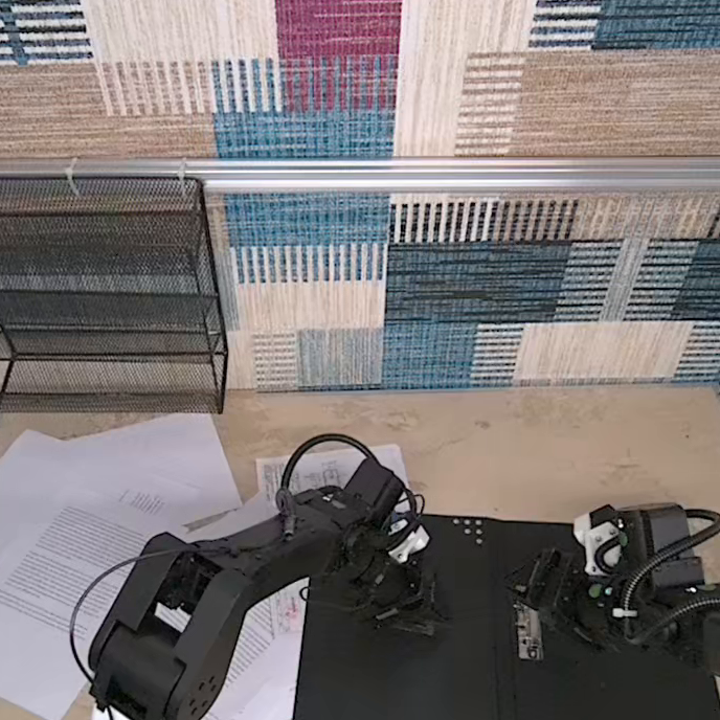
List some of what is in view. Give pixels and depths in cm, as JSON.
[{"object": "black wire mesh shelf", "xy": [62, 294], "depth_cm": 112.7}, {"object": "blank white paper sheet", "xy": [37, 470], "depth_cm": 115.9}]
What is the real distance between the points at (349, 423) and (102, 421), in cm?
37.8
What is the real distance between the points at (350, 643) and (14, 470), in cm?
56.2
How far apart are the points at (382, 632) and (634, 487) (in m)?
0.448
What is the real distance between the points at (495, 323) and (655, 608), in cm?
60.0
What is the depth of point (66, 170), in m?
0.931
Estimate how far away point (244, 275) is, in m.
1.113
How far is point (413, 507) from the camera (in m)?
0.888
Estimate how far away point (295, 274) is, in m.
1.112
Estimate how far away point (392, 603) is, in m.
0.898
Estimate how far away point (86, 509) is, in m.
1.095
